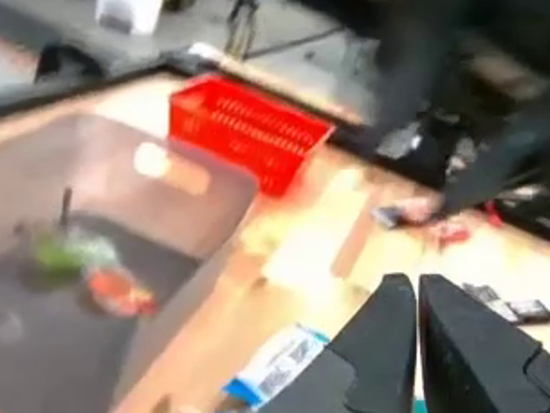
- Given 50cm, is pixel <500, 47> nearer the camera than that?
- yep
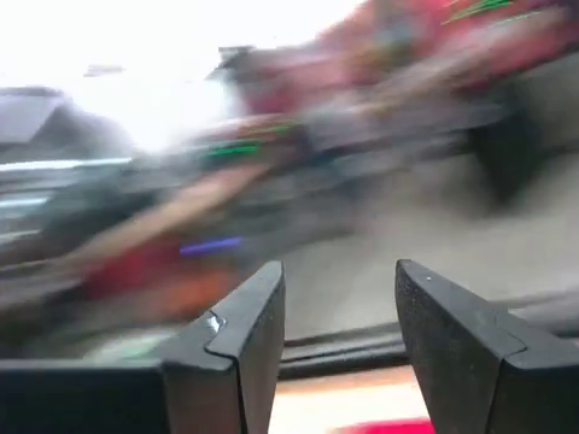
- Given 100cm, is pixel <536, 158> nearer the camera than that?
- nope
